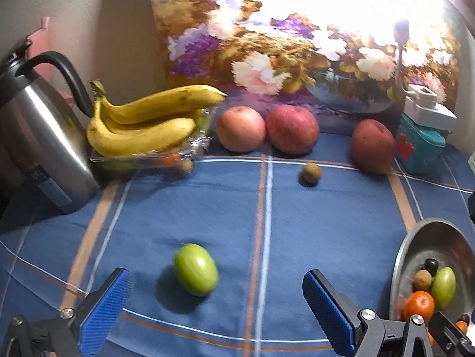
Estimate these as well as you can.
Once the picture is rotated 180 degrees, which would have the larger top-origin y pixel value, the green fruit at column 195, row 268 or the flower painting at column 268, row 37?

The flower painting

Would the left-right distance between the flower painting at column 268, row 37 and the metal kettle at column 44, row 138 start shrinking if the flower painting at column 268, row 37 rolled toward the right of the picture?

No

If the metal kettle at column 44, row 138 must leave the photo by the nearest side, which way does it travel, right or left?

Left

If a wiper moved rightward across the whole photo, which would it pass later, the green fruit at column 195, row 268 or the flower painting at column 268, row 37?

The flower painting

